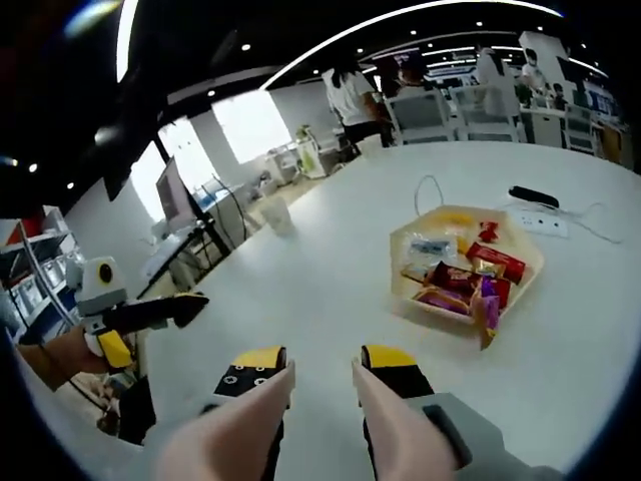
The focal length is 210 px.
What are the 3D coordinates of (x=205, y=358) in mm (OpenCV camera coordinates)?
(-191, 178, 272)

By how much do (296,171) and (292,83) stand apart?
277.2cm

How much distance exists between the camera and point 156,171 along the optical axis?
2908 mm

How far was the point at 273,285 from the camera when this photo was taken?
366 millimetres

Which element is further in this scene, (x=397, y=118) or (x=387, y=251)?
(x=397, y=118)

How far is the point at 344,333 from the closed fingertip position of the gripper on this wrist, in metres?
0.115

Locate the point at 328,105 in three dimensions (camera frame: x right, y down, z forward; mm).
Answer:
(114, -4076, 5089)

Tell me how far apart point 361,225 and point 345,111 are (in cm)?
157.3

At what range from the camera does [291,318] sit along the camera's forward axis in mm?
286

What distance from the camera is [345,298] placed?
279mm

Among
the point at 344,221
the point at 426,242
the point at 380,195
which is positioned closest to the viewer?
the point at 426,242

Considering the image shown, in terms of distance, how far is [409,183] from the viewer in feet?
1.608

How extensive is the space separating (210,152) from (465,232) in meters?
4.824

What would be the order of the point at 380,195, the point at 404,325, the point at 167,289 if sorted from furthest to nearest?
the point at 167,289
the point at 380,195
the point at 404,325

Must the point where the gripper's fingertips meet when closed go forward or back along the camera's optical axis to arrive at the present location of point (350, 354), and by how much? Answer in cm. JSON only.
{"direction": "forward", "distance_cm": 8.0}

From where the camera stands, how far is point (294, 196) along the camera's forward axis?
11.280 feet

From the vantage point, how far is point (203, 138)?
3.578 metres

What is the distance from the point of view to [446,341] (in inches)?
6.76

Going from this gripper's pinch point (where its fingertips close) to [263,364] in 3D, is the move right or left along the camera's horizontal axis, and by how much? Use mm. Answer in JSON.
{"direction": "left", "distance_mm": 37}

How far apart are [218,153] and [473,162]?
4712 mm

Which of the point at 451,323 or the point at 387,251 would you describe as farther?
the point at 387,251

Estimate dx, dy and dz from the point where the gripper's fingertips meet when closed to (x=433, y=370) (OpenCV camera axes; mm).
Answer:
(90, 58, 27)

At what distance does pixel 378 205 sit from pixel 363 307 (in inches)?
10.66

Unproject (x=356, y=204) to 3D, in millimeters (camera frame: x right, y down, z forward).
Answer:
(77, -104, 499)

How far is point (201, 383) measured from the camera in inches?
9.04

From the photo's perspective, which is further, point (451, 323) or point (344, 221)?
point (344, 221)

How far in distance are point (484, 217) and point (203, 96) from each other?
529.3 cm
